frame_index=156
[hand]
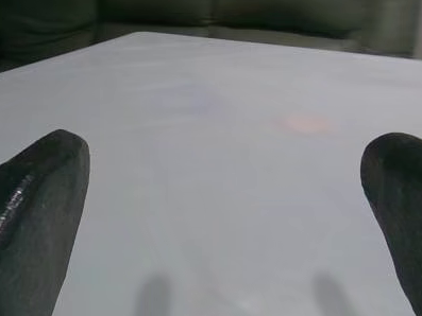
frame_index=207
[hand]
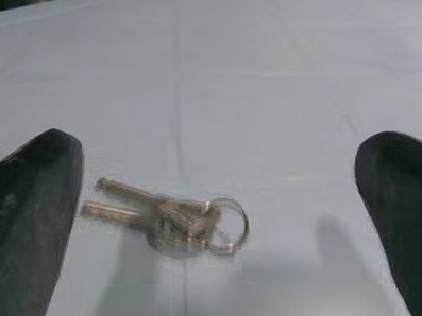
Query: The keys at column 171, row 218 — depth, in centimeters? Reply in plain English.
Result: Approximately 18.7 cm.
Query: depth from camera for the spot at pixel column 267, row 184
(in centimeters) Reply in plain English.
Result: 21.6 cm or so.
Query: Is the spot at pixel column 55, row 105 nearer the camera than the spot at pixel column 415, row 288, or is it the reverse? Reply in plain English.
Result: The spot at pixel column 415, row 288 is closer.
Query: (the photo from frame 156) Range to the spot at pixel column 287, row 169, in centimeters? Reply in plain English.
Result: Estimated at 32.4 cm.
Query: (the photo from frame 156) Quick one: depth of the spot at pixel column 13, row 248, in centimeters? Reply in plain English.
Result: Looks like 6.2 cm.
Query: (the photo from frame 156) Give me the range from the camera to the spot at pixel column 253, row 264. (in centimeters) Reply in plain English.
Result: Around 22.5 cm.
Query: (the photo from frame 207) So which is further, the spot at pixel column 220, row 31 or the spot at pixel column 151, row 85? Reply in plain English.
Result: It would be the spot at pixel column 220, row 31.
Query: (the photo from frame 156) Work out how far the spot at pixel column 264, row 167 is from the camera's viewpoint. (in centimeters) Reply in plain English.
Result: 32.6 cm from the camera.
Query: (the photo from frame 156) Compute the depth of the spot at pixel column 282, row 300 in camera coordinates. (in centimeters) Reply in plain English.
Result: Approximately 20.4 cm.
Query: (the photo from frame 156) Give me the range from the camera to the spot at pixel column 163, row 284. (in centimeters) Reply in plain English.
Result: Somewhere near 20.8 cm.
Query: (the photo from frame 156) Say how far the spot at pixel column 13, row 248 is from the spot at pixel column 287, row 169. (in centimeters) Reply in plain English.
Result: About 27.5 cm, straight-line.
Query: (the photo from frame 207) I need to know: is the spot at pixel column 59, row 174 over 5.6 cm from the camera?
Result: Yes.
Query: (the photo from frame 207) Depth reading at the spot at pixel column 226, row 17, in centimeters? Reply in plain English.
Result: I'd estimate 40.6 cm.
